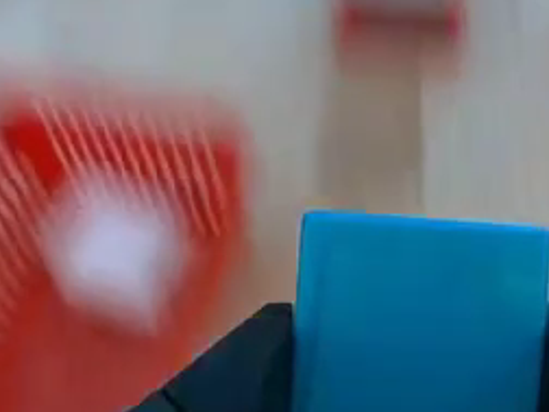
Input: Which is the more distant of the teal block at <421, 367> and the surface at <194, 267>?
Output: surface at <194, 267>
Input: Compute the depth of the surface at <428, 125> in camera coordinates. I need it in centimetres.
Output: 32.2
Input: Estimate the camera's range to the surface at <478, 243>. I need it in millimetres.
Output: 93
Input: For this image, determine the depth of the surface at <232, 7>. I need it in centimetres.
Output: 37.9
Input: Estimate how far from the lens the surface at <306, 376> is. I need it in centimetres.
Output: 9.4
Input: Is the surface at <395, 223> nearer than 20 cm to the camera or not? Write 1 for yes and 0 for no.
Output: 1
